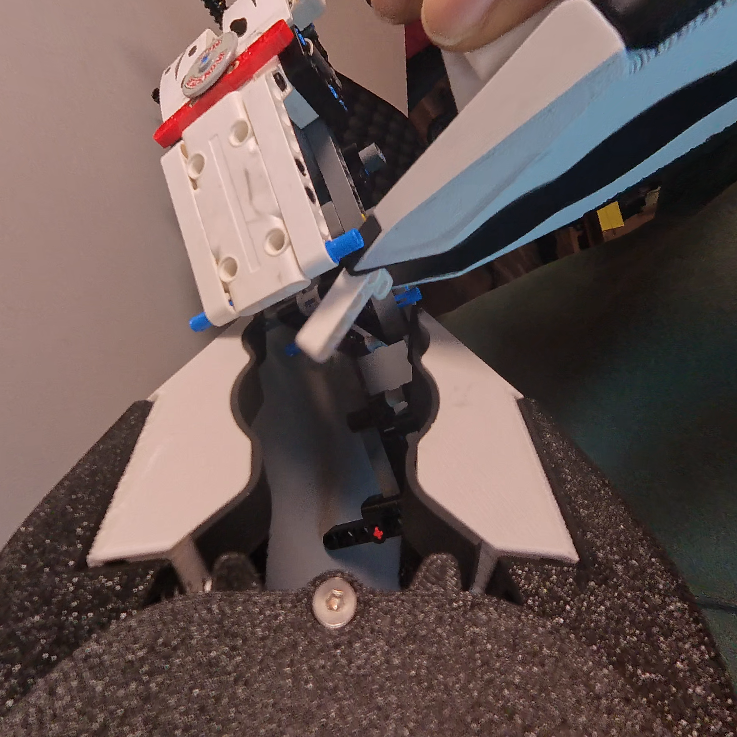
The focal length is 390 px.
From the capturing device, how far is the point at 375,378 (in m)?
0.163

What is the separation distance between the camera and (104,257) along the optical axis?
0.404ft

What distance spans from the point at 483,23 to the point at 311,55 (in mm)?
67

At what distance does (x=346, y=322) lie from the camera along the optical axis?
106 mm

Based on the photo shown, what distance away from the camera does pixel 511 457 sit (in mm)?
81

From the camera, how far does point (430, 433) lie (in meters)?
0.086

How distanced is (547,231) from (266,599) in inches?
4.60

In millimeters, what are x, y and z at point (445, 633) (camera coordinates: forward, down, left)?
(51, 33, -9)

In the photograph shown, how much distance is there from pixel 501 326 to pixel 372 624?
9.01 inches

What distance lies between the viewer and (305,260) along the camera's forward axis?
97 millimetres

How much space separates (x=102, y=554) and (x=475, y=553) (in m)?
0.059

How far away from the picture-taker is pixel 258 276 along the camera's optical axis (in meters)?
0.101

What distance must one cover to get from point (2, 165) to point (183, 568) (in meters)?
0.126

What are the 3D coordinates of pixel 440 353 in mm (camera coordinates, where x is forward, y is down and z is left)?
(112, -5, -19)

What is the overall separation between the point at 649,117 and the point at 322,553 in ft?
0.591

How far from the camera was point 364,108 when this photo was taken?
248mm

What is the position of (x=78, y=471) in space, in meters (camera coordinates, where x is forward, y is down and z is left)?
(0.073, 0.020, 0.056)

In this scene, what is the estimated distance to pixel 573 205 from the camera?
0.349 feet
